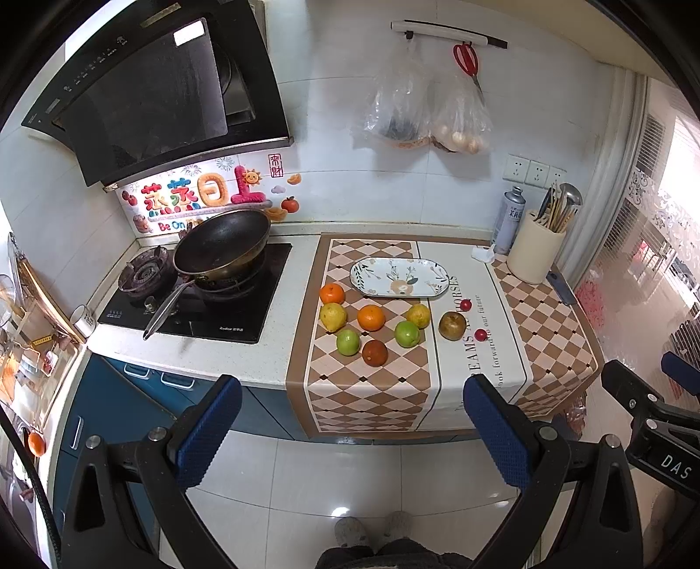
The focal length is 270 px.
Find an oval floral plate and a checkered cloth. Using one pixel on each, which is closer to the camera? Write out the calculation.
Oval floral plate: pixel (372, 275), depth ≈ 76.3 cm
Checkered cloth: pixel (560, 354), depth ≈ 54.9 cm
Comparison: 54.9 < 76.3
Answer: checkered cloth
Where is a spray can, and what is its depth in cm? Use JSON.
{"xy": [509, 216], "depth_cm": 74.0}
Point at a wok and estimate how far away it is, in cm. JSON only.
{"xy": [222, 245], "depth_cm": 77.8}
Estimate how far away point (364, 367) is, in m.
0.57
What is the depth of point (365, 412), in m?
0.61
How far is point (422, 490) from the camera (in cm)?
95.4
